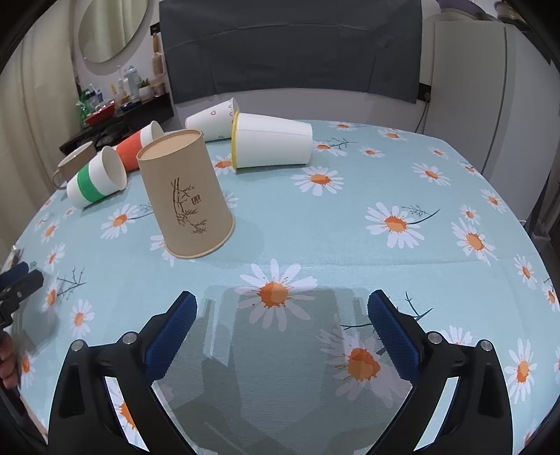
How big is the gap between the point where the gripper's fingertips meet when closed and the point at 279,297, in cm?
1.6

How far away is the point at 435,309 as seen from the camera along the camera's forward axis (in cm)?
12.3

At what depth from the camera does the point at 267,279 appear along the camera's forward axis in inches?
6.04

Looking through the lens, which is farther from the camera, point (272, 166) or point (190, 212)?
point (272, 166)

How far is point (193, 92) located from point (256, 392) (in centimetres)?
112.5

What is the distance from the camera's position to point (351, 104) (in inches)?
31.74

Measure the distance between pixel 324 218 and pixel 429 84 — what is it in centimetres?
104.7

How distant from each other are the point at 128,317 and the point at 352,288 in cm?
17.3

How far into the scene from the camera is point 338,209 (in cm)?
20.4

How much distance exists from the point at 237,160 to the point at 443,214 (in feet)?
0.820

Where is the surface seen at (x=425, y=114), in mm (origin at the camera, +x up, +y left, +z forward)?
(573, -704, 745)

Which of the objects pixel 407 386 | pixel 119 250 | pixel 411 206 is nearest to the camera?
pixel 407 386

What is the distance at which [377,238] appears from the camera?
0.579 feet

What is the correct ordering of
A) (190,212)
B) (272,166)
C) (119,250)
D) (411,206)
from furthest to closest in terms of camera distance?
1. (272,166)
2. (411,206)
3. (119,250)
4. (190,212)

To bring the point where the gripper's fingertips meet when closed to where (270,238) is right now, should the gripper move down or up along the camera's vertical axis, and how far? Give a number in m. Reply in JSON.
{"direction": "up", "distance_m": 0.032}

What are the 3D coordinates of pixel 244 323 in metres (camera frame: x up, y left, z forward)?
(-0.059, 0.022, 0.129)

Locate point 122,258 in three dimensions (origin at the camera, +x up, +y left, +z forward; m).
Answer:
(-0.025, 0.155, 0.170)

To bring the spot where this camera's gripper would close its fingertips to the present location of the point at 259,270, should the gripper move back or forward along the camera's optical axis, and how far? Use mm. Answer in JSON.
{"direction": "forward", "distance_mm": 30}

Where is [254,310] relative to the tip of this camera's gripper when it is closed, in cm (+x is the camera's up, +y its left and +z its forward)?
(-1.5, 1.8, 0.7)

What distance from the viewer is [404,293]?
0.449 ft

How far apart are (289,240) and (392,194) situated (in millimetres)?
139

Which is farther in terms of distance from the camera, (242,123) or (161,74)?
(161,74)

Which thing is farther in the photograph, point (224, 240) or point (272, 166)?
point (272, 166)

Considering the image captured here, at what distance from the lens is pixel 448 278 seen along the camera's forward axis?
0.459 ft

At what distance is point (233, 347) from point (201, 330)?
2.5 centimetres

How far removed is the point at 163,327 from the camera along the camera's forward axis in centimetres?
7.4

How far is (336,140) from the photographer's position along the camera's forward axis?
0.334 metres
